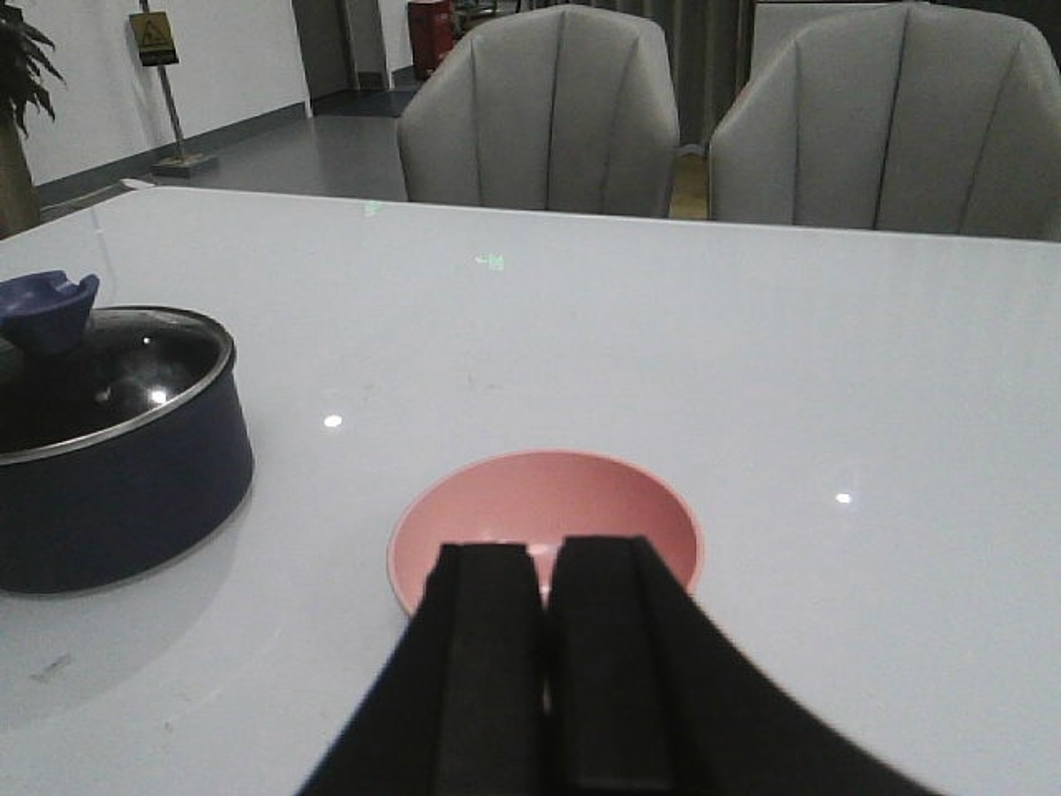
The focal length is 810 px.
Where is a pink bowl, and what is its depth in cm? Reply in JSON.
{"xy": [536, 498], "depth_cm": 41.3}
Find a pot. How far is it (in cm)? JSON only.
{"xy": [126, 460], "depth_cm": 39.0}
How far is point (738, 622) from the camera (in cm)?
38.1
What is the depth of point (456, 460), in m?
0.508
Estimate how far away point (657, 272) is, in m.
0.765
